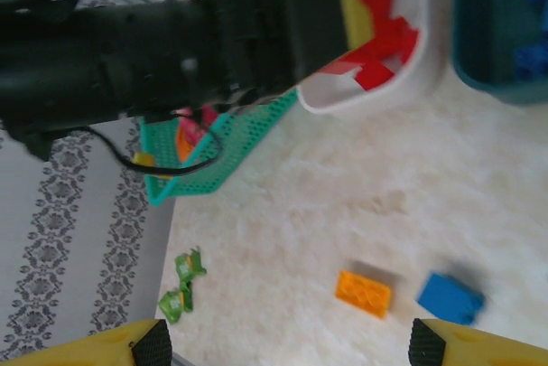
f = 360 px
To line up with the orange lego at <370, 295>, the gripper should sidestep right.
The gripper backs away from the blue brick at <446, 297> by moving to the left.
